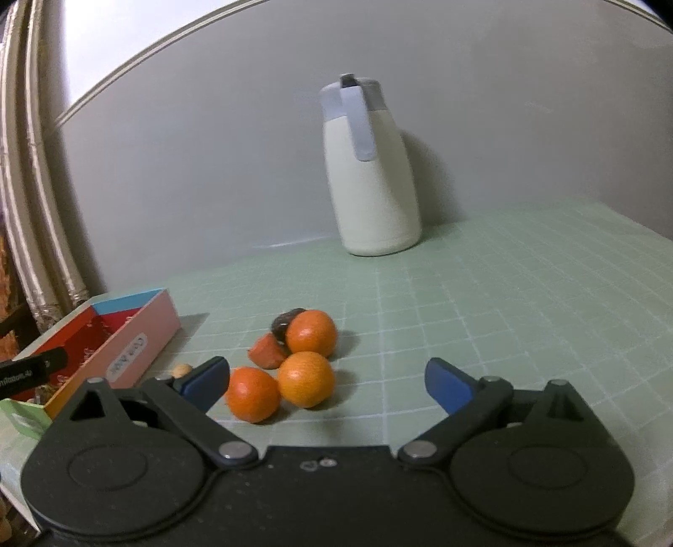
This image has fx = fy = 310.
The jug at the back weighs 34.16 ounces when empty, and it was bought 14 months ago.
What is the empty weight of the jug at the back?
The jug weighs 34.16 ounces when empty.
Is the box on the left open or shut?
The box is open at the top.
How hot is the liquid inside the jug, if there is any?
Can't tell from the photo.
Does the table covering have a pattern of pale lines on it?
Yes, pale lines form a grid across the table covering.
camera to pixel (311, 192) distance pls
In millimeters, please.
About 575 mm.
